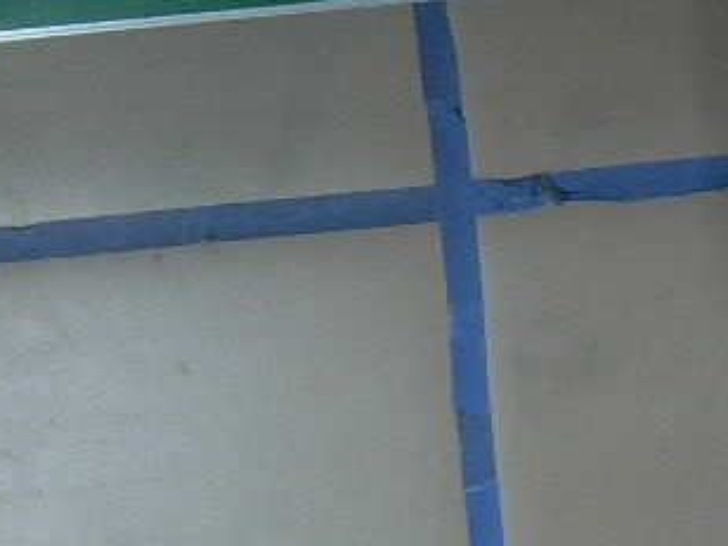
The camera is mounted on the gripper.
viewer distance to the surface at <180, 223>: 31.5cm
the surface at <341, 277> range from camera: 31.3cm
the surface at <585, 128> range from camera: 29.9cm
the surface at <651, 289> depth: 30.6cm
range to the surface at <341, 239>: 31.1cm
